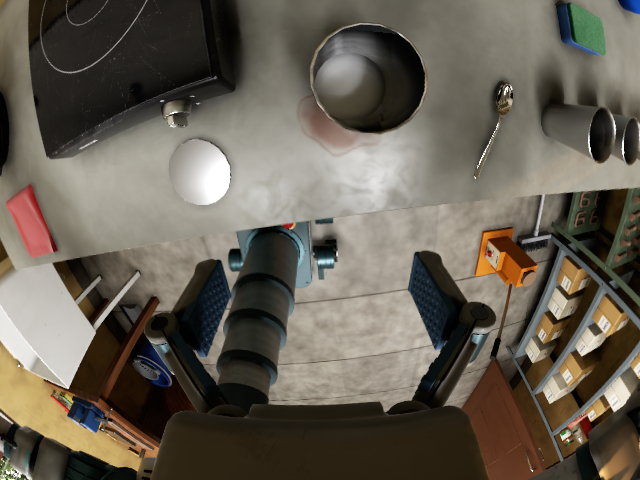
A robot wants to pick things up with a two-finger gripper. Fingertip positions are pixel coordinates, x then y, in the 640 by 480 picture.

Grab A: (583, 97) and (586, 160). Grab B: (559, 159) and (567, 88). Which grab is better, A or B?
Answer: A

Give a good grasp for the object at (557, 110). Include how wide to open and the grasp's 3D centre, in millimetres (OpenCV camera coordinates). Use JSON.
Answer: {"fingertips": [[581, 162], [588, 97]], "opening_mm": 90, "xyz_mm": [342, -141, 201]}

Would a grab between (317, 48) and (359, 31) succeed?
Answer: No

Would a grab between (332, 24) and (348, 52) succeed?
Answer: Yes

